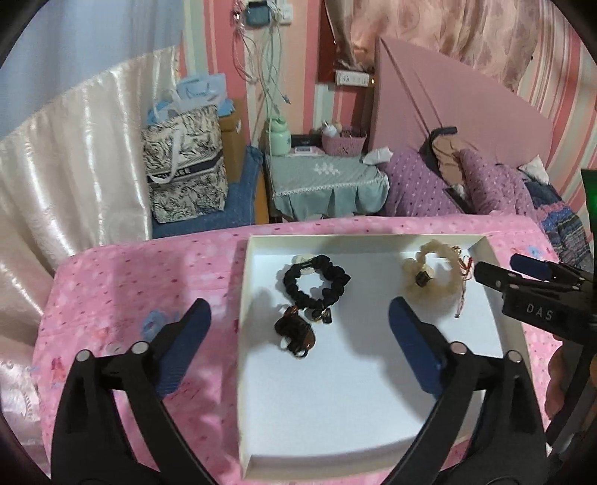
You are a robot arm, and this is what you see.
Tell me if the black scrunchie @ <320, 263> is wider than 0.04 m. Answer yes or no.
yes
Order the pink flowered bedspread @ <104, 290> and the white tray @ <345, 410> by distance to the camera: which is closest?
The nearer one is the white tray.
